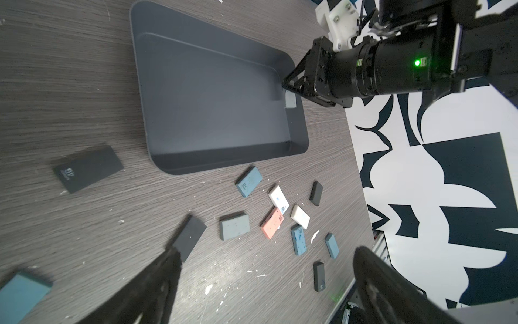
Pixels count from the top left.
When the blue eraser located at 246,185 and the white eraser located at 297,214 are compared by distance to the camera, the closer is the blue eraser.
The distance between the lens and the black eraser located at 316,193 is 40.9 cm.
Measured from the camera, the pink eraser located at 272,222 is 31.1 cm away.
